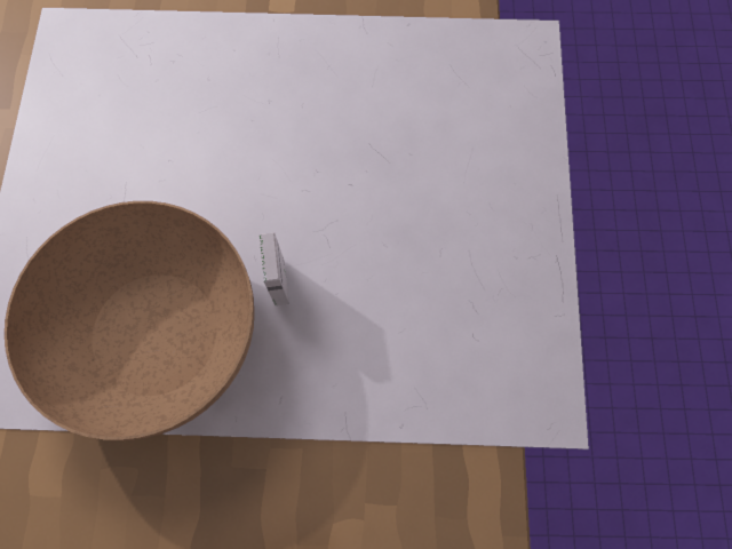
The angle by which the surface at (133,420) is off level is 47°.
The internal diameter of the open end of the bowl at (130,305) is 14.7 cm.
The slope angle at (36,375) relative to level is 70°.
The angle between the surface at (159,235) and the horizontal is 54°.
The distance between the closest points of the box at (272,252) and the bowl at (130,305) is 0.8 cm.
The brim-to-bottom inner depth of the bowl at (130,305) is 5.2 cm.
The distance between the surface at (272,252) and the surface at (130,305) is 11.8 cm.
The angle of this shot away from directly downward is 19°.
